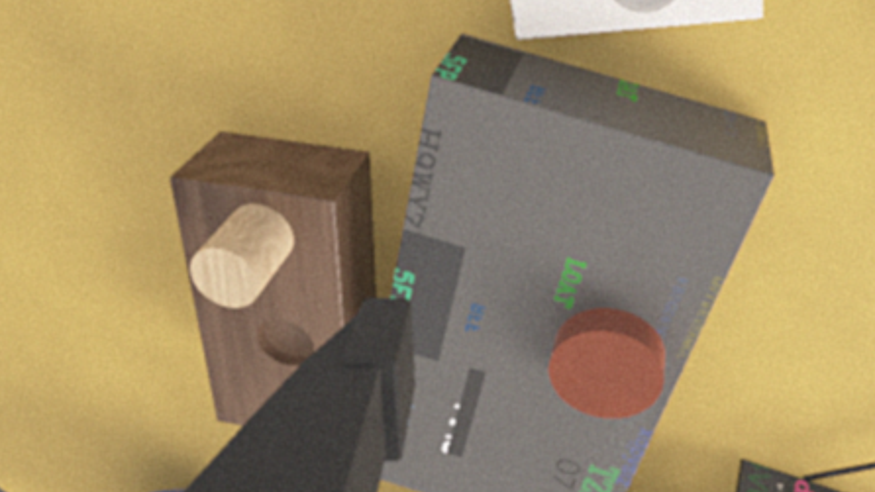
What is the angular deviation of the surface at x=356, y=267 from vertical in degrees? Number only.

0

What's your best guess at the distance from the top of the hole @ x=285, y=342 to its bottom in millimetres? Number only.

6

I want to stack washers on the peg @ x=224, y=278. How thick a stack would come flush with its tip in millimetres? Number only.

31

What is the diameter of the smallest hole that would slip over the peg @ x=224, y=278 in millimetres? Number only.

26

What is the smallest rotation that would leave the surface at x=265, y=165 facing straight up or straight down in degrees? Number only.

90

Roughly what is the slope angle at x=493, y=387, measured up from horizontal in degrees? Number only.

0

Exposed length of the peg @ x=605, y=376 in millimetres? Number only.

14

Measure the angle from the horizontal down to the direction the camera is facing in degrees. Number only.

53

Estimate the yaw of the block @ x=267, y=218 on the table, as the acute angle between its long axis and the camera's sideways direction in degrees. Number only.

90

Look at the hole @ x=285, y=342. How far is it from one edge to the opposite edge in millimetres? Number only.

26

